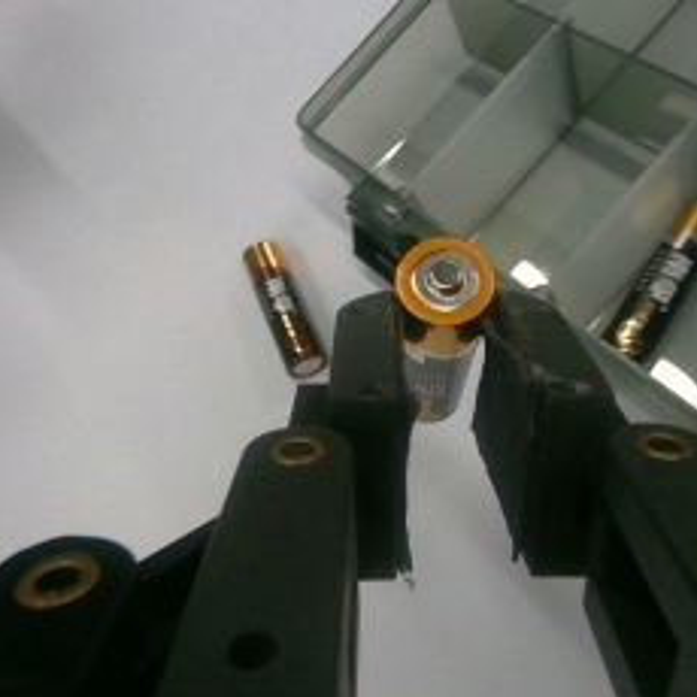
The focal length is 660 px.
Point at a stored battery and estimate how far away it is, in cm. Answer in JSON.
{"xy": [665, 283], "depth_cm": 17.3}
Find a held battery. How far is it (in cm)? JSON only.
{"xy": [440, 325], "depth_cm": 10.2}
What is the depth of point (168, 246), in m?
0.259
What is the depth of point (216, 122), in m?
0.270
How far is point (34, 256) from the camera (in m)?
0.287
